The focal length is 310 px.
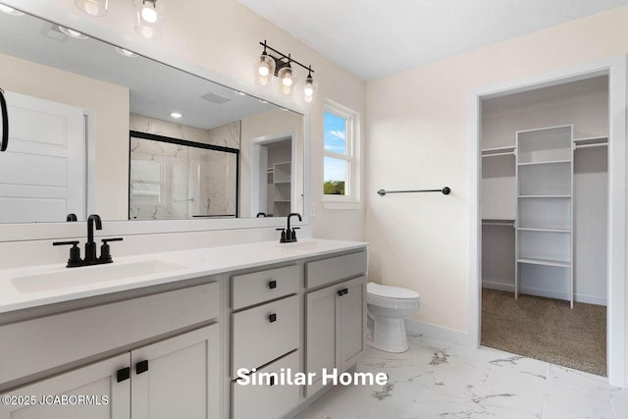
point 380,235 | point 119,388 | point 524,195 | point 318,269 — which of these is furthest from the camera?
point 524,195

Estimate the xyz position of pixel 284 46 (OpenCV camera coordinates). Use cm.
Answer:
(-22, -119, 227)

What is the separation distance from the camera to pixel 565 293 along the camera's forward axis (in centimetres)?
368

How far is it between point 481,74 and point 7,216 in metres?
3.05

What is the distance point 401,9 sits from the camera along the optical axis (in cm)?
201

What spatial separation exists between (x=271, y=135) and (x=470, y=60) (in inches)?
70.1

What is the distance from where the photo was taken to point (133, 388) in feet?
3.23

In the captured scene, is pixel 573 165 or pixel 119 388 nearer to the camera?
pixel 119 388

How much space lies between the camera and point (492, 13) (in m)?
2.05

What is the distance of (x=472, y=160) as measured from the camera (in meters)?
2.50

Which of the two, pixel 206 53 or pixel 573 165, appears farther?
pixel 573 165

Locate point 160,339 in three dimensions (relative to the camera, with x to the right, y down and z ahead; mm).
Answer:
(-523, 441, 1058)

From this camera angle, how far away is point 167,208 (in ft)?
5.39

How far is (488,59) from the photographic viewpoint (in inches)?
97.5

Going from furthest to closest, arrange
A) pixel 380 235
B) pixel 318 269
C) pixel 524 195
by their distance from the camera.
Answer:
pixel 524 195
pixel 380 235
pixel 318 269

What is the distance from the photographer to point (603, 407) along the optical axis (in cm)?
174

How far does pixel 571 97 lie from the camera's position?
11.6 feet

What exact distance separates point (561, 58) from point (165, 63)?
2.59m

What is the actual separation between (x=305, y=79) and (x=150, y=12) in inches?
47.5

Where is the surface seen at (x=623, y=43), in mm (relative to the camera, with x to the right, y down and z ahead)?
(1967, -1054, 1975)

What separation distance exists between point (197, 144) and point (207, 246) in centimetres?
59

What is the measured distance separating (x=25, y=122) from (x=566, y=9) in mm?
3020

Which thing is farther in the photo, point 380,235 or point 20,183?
point 380,235
